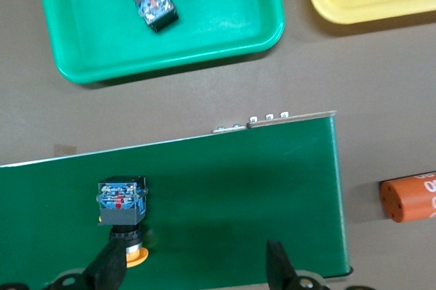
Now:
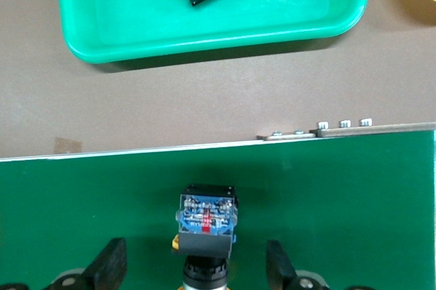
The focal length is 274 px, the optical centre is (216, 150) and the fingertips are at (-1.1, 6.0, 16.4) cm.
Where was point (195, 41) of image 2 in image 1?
[158, 61]
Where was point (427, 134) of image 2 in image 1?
[325, 120]
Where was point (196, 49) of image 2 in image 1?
[160, 67]
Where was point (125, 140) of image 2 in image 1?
[111, 142]
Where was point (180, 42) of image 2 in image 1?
[148, 62]
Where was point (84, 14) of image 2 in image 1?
[70, 45]
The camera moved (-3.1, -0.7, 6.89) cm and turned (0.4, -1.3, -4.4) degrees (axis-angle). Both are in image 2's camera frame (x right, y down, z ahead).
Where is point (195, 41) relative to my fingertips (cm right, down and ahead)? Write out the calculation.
Same point in image 1: (158, 61)
Lens distortion: small
Without the rotation = (158, 61) rotated by (-0.4, 1.3, 4.4) degrees = (171, 60)
Shift in x = 171 - 195 = -24 px
Pixels from centre = 171 - 216 = -45 px
Depth = (focal length · move right - pixels from centre · move ahead) / shift = (274 · (-3.1) - (-45) · 6.89) / (-24) = (-849.4 - (-310.05)) / (-24) = -539.35 / (-24) = 22.5 cm
Right of the camera ≈ -1.8 cm
Down from the camera ≈ -9.1 cm
Offset = (right, down, depth) - fingertips = (-1.8, -9.1, 22.5) - (-1.1, 6.0, 16.4) = (-0.7, -15.1, 6.1) cm
Between the fingers? no
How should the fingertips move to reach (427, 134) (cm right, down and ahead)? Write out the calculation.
Same point in image 1: (325, 120)
Lens distortion: small
Without the rotation = (325, 120) rotated by (-0.4, 1.3, 4.4) degrees = (334, 130)
Shift in x = 334 - 427 = -93 px
Pixels from centre = 334 - 216 = 118 px
Depth = (focal length · move right - pixels from centre · move ahead) / shift = (274 · (-3.1) - 118 · 6.89) / (-93) = (-849.4 - 813.02) / (-93) = -1662.42 / (-93) = 17.9 cm
Right of the camera ≈ 14.0 cm
Down from the camera ≈ -1.1 cm
Offset = (right, down, depth) - fingertips = (14.0, -1.1, 17.9) - (-1.1, 6.0, 16.4) = (15.1, -7.1, 1.5) cm
Between the fingers? no
